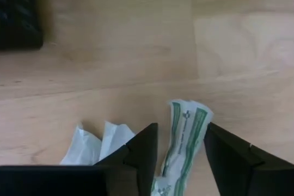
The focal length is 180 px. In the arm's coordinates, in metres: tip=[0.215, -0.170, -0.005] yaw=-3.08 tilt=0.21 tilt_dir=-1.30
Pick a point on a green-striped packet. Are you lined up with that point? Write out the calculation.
Green-striped packet: at (184, 130)
Where the gripper would land: (180, 128)
Error right in the picture: about 0.002 m
Error up in the picture: about -0.001 m
Picture right, in the arm's axes = (cos(yaw), sin(yaw)) = (cos(-3.08), sin(-3.08)) = (-0.998, -0.062)
Picture up, in the arm's axes = (-sin(yaw), cos(yaw)) = (0.062, -0.998)
Move = error right * picture right + error up * picture up = 0.002 * (-0.998, -0.062) + (-0.001) * (0.062, -0.998) = (-0.002, 0.001) m
Target = tip + move = (0.215, -0.170) + (-0.002, 0.001) = (0.213, -0.169) m
Length of the move = sqrt((-0.002)^2 + 0.001^2) = 0.002 m
Lined up (within 0.02 m)? 0.002 < 0.02, so yes
